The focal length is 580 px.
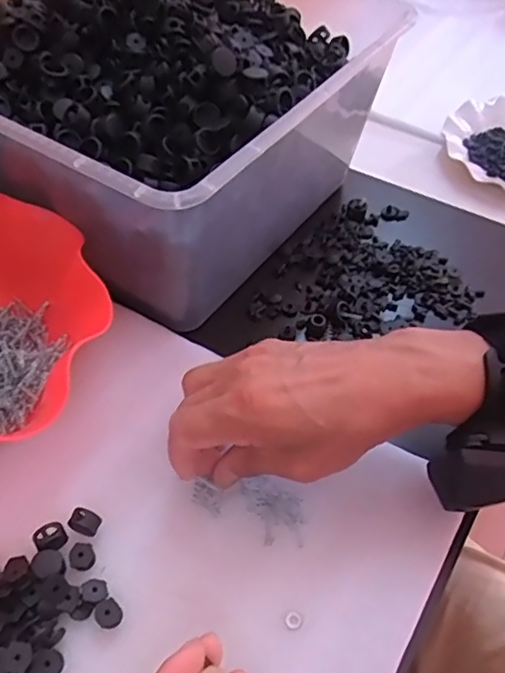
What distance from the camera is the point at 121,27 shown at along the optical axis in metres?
0.414

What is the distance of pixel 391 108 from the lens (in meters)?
1.163

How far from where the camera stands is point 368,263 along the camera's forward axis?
0.478m

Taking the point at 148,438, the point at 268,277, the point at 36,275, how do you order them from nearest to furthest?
the point at 148,438 → the point at 36,275 → the point at 268,277

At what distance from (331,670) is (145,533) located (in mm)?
122

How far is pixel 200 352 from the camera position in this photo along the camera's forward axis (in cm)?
40.4

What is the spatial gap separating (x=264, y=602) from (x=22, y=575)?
0.129m

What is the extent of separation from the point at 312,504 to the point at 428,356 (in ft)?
0.358

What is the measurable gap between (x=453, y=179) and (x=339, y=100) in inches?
6.71

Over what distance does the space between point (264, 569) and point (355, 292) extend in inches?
8.94

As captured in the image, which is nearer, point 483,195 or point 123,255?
point 123,255

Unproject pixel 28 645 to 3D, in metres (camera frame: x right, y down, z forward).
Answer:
(-0.108, 0.149, 0.263)

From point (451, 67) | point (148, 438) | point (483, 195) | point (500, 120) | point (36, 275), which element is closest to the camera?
point (148, 438)

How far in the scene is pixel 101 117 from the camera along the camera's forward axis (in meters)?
0.378

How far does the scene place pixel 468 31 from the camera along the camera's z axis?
3.242 ft

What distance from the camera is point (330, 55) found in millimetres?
448

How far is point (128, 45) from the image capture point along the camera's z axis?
0.410 metres

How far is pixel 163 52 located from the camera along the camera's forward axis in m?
0.401

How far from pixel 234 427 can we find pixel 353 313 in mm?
185

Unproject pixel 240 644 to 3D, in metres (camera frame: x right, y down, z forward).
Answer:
(-0.006, 0.159, 0.285)

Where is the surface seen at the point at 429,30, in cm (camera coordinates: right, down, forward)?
(28.7, -49.4, 98.9)

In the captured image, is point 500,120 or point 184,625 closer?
point 184,625

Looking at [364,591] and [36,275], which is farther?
[36,275]
